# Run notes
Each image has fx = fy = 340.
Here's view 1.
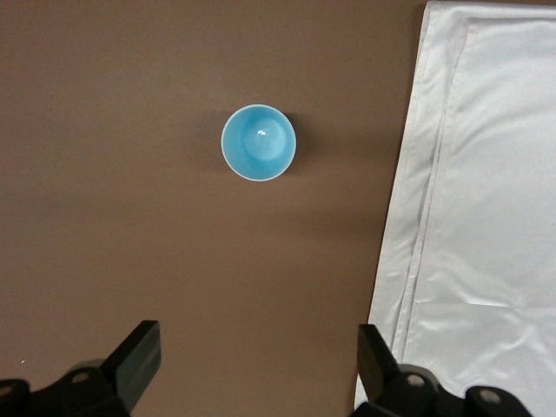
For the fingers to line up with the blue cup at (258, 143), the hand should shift 1.8 cm to the left.
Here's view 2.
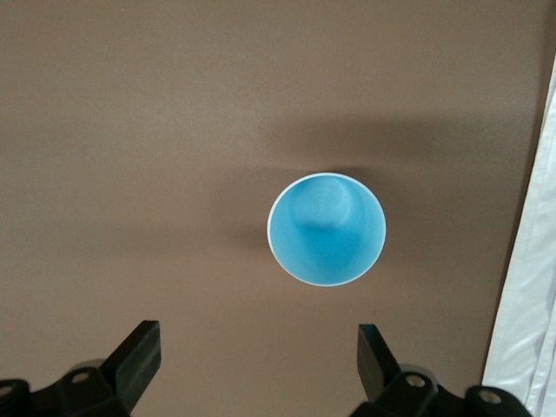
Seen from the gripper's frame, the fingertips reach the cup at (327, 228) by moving 5.1 cm to the right, 3.5 cm up and 14.0 cm forward.
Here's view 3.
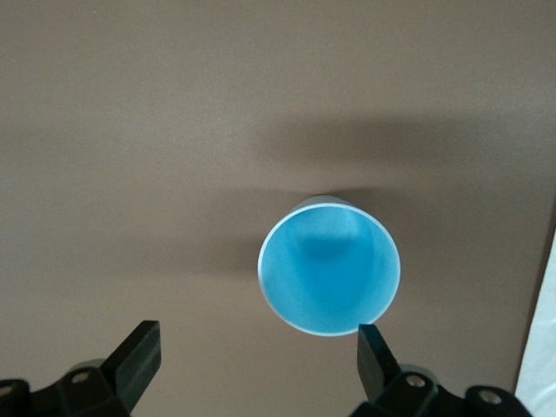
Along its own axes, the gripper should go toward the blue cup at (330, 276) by 4.7 cm to the right and 0.8 cm up.
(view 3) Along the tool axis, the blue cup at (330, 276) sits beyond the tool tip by 8.6 cm.
